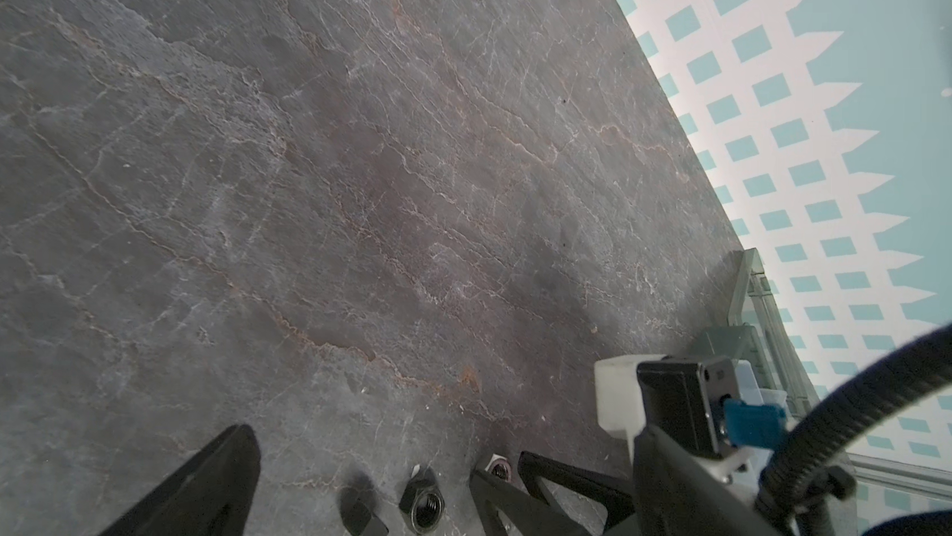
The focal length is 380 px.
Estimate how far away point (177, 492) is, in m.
0.072
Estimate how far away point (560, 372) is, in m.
0.293
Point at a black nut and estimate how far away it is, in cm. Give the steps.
Location: (423, 500)
Endpoints: (402, 511), (441, 493)
Span in the image = √((441 − 402)² + (511 − 493)²) = 43 px
Real span ≈ 2.2 cm
Distance from the camera = focal length × real span / span in the image = 380 × 2.2 / 43 = 19.4 cm
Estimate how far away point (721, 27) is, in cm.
45.4
